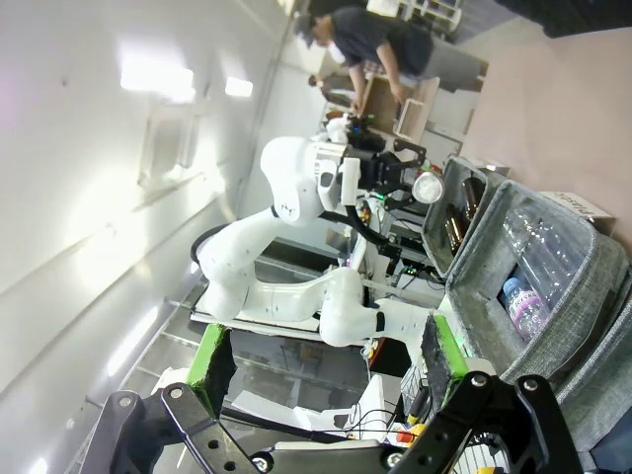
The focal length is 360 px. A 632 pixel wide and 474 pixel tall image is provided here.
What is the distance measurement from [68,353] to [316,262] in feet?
13.481

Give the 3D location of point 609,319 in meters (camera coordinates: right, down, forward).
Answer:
(0.332, 0.085, 0.306)

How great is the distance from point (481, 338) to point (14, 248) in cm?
227.1

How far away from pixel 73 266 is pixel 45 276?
0.277m

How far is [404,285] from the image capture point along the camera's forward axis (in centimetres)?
260.2

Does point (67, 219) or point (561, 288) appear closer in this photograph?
point (561, 288)

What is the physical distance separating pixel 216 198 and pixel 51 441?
3.241 meters

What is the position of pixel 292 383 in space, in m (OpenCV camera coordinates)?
(-0.244, 1.438, 3.530)

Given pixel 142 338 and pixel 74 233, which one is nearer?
pixel 74 233

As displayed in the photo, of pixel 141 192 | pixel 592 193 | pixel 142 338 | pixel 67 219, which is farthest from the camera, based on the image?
pixel 142 338

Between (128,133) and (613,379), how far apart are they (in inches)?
116.28

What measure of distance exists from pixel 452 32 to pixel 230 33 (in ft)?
10.119

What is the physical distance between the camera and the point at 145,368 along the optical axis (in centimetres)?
298.1

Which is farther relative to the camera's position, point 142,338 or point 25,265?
point 142,338

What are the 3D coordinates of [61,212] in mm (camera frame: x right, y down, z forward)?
(-1650, -202, 1926)

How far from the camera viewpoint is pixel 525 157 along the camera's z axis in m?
0.618

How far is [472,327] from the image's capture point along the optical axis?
1.639ft

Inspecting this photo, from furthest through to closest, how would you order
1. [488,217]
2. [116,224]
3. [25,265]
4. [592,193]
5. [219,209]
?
[219,209] > [116,224] > [25,265] > [488,217] > [592,193]

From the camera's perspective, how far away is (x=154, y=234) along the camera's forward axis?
313.3 cm

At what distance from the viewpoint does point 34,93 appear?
144.4 centimetres

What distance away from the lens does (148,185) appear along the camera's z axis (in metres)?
2.871

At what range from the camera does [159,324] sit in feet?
11.238

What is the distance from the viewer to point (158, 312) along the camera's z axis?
11.130 feet
